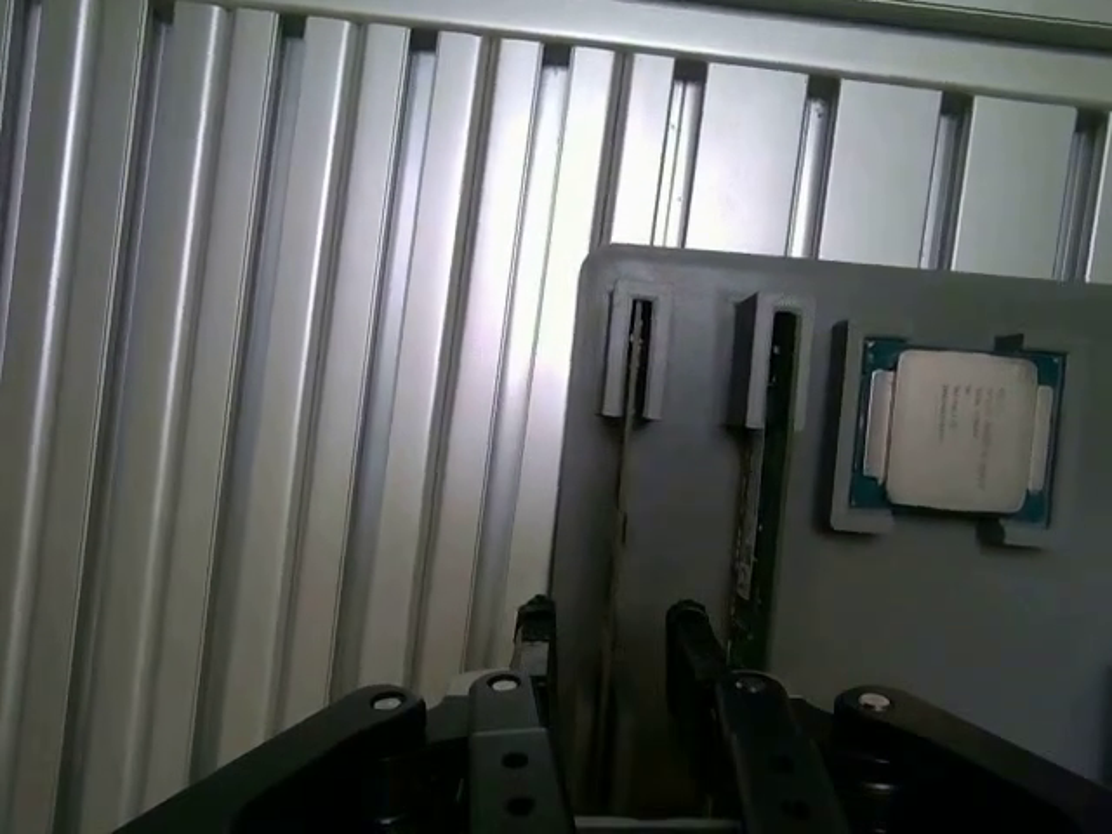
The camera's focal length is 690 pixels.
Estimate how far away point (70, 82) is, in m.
0.204
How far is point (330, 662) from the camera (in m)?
0.204
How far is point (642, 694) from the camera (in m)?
0.195
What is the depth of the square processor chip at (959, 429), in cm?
18.4
